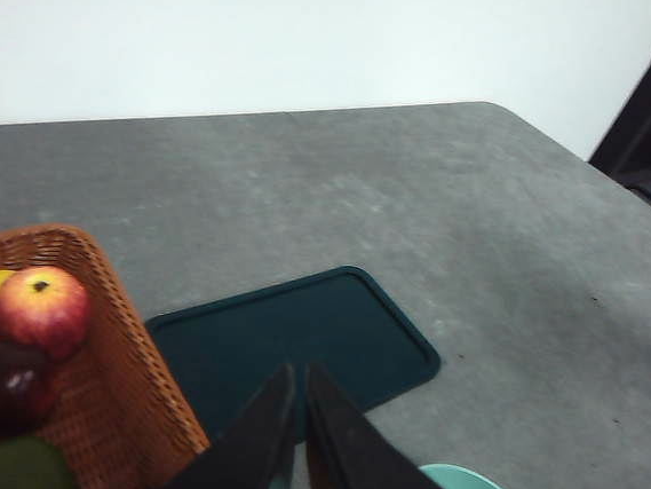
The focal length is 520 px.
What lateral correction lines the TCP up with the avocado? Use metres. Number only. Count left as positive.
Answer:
0.163
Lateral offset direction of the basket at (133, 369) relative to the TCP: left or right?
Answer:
left
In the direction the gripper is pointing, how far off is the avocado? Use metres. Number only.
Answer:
0.134
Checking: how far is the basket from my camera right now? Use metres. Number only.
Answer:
0.388
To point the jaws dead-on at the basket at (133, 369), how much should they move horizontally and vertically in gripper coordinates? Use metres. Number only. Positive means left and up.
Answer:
0.126, -0.146
